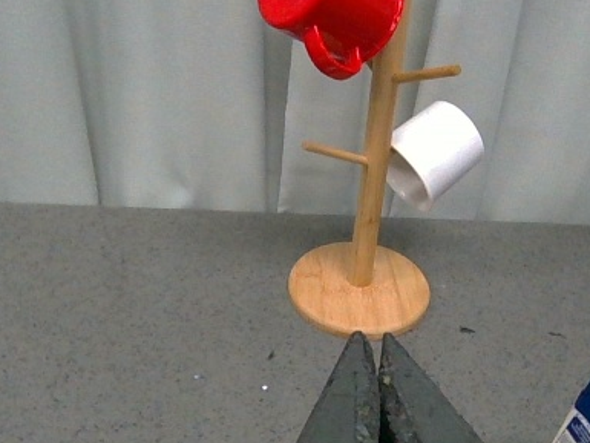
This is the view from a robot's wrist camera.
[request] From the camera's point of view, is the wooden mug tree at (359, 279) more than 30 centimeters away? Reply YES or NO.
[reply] YES
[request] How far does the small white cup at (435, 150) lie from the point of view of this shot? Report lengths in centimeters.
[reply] 49.0 centimeters
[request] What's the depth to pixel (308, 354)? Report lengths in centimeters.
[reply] 49.9 centimeters
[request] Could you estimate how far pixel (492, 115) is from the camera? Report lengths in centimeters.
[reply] 62.7 centimeters
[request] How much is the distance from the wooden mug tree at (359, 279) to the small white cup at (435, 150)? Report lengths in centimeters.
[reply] 14.0 centimeters
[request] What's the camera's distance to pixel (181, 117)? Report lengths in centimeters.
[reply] 63.2 centimeters
